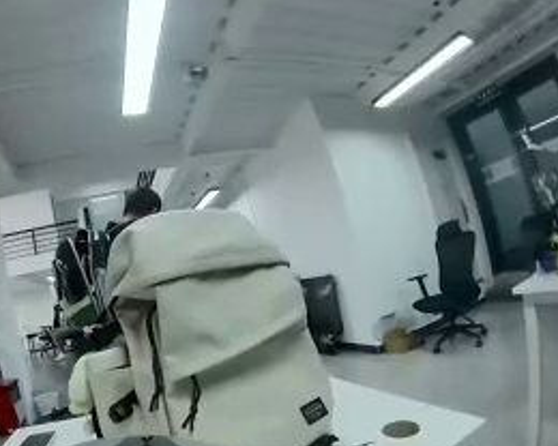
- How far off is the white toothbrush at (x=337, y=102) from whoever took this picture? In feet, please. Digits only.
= Not visible.
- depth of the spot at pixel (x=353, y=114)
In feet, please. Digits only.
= 13.3
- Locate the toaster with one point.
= Not found.
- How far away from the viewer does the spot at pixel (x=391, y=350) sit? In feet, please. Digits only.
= 10.2
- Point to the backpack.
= (x=211, y=337)
